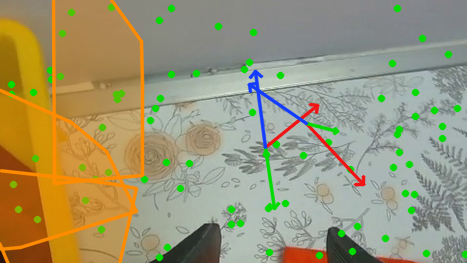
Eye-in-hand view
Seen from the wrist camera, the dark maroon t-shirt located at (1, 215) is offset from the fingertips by 0.16 m left.
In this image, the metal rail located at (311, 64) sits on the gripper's right.
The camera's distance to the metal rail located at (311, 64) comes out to 0.34 m.
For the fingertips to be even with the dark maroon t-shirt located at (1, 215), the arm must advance 0.05 m.
